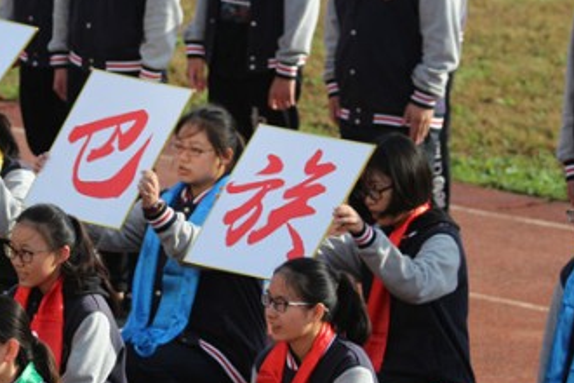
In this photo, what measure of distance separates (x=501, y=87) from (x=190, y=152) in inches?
548

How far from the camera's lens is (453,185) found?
83.0ft

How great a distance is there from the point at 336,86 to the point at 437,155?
70 centimetres

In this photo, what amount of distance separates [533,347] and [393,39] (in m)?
2.00

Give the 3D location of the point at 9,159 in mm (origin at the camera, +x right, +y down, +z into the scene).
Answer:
(-1205, -140, 16890)

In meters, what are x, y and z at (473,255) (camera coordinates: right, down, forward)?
(1.07, 0.36, 22.35)

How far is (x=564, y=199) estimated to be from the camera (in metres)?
24.7

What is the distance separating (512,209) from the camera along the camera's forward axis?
24256mm

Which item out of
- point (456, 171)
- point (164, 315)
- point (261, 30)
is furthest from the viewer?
point (456, 171)

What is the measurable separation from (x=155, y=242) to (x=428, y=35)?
2542 mm

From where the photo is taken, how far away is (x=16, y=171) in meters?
16.8

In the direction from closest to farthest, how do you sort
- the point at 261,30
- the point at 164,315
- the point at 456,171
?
the point at 164,315, the point at 261,30, the point at 456,171

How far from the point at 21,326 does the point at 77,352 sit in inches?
54.1

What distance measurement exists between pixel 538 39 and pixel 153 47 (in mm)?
12914

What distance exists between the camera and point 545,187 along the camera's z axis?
25033 millimetres

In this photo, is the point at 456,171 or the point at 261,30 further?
the point at 456,171

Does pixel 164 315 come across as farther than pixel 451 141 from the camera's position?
No

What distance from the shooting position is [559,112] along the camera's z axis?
28.4m

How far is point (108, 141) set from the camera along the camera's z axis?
15.7 metres

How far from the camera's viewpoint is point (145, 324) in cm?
1611

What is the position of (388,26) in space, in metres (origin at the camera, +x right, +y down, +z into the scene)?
(0.48, -0.77, 18.22)

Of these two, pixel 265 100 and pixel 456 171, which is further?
pixel 456 171

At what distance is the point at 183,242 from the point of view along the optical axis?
1558cm
